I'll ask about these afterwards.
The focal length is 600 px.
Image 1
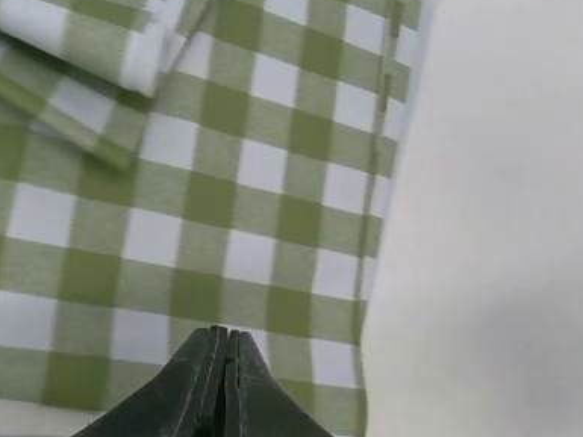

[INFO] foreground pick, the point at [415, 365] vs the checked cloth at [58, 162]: The checked cloth at [58, 162].
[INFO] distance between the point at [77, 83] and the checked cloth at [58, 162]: 3.7 cm.
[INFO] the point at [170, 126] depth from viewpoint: 28.7 cm.
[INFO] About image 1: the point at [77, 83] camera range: 24.7 cm.
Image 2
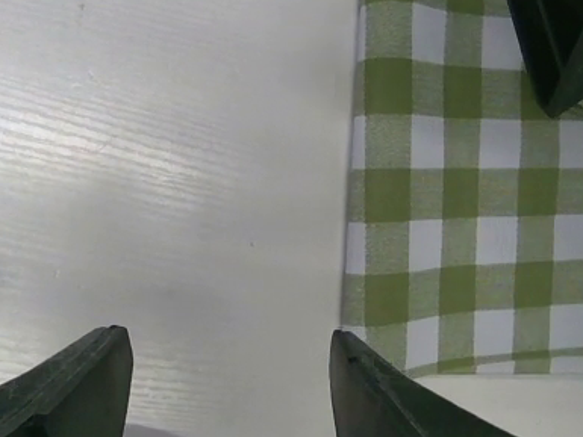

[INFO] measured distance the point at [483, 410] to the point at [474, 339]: 4.1 cm.
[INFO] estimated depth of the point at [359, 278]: 29.8 cm.
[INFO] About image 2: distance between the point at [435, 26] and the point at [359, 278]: 12.8 cm.
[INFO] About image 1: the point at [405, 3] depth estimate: 37.1 cm.
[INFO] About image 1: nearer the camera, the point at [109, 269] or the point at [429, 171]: The point at [109, 269].
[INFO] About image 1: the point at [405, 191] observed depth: 34.8 cm.
